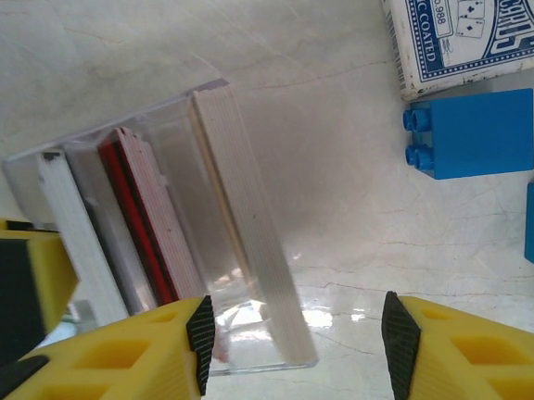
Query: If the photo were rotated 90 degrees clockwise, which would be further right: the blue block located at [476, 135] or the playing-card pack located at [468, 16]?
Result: the playing-card pack
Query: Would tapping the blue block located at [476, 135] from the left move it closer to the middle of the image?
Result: no
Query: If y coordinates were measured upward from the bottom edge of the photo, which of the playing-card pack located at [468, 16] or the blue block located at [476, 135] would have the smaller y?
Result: the blue block
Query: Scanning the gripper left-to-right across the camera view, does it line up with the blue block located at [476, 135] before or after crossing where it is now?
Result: after
